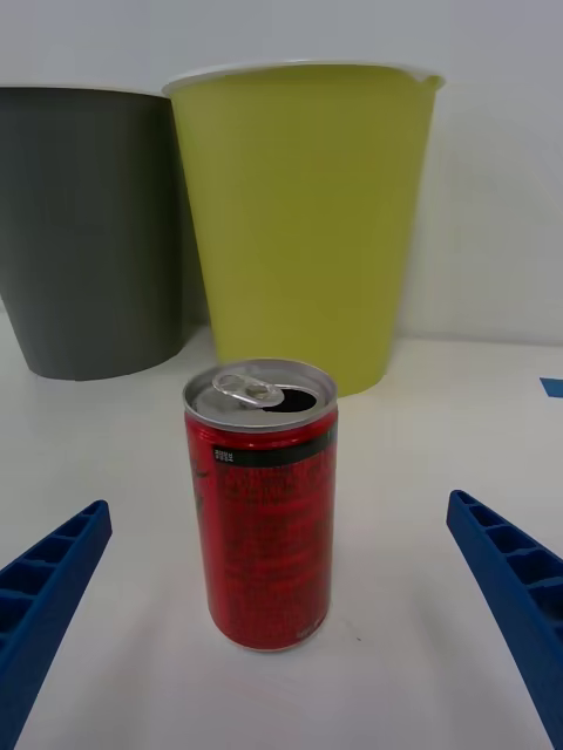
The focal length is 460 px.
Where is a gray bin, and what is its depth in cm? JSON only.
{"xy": [87, 227], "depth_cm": 35.8}
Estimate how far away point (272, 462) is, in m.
0.137
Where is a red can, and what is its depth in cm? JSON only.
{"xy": [260, 504], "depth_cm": 14.3}
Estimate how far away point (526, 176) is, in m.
0.417
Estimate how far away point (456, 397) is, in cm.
37.1
